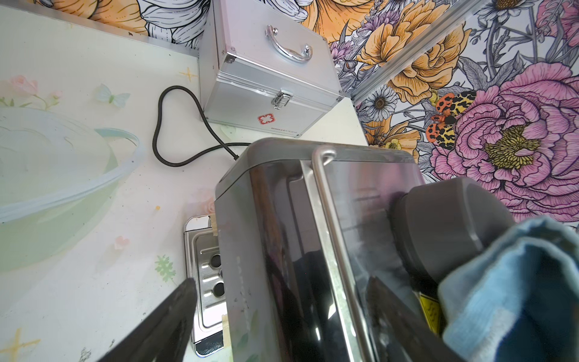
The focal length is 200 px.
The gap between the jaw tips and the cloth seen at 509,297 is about 13 cm.
